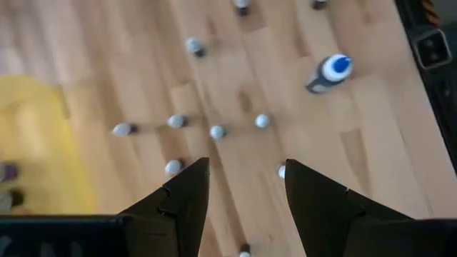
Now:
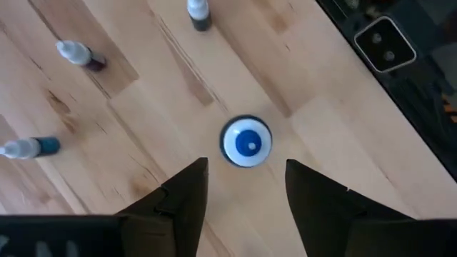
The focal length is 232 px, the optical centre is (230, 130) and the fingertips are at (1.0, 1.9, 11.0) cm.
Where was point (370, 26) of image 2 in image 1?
[428, 35]
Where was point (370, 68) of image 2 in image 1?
[417, 63]
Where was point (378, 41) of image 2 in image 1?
[429, 45]
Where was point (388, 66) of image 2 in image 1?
[431, 63]
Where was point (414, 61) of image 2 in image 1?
[449, 63]
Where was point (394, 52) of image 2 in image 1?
[438, 54]
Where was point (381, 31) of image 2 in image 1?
[434, 38]
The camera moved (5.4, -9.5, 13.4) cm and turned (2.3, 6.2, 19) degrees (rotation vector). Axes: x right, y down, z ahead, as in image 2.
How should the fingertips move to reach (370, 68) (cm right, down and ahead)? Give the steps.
Match in image 1: (417, 63)
Lens distortion: small
Corrected for the turn = (417, 63) rotated by (-2.3, -6.2, -19) degrees = (350, 29)
Shift in y = 29 - 68 = -39 px
Pixels from centre = 29 - 130 = -101 px
Depth = (focal length * move down - pixels from centre * move ahead) / shift = (232 * (-9.5) - (-101) * 13.4) / (-39) = (-2204 - (-1353.4)) / (-39) = -850.6 / (-39) = 21.8 cm
Right of the camera ~ 13.3 cm
Down from the camera ~ -5.9 cm
From the fingertips = (right, down, depth) - fingertips = (13.3, -5.9, 21.8) - (1.0, 1.9, 11.0) = (12.3, -7.8, 10.8) cm
Between the fingers? no
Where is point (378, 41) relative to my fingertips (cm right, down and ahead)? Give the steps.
Match in image 1: (429, 45)
Lens distortion: small
Corrected for the turn = (429, 45) rotated by (-2.3, -6.2, -19) degrees = (354, 10)
Shift in y = 10 - 41 = -31 px
Pixels from centre = 10 - 130 = -120 px
Depth = (focal length * move down - pixels from centre * move ahead) / shift = (232 * (-9.5) - (-120) * 13.4) / (-31) = (-2204 - (-1608)) / (-31) = -596 / (-31) = 19.2 cm
Right of the camera ~ 12.4 cm
Down from the camera ~ -7.5 cm
From the fingertips = (right, down, depth) - fingertips = (12.4, -7.5, 19.2) - (1.0, 1.9, 11.0) = (11.4, -9.4, 8.2) cm
Between the fingers? no
